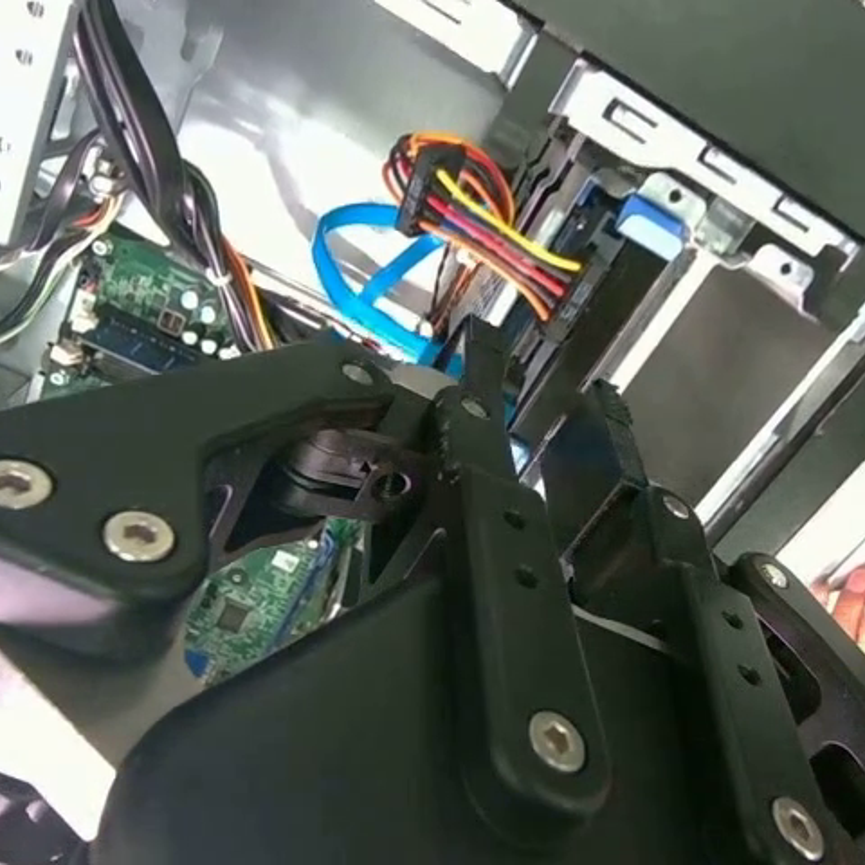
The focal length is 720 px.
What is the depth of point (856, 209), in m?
0.163
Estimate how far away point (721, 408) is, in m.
0.253
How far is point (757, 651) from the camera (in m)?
0.092
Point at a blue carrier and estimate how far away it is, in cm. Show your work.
Position in the image: (649, 215)
Opposite edges: (621, 208), (683, 244)
Apparent size = sqrt((683 - 621)^2 + (244 - 208)^2) = 72 px
Actual size: about 1.8 cm
Distance = focal length * actual size / apparent size = 720 * 1.8 / 72 = 18.0 cm
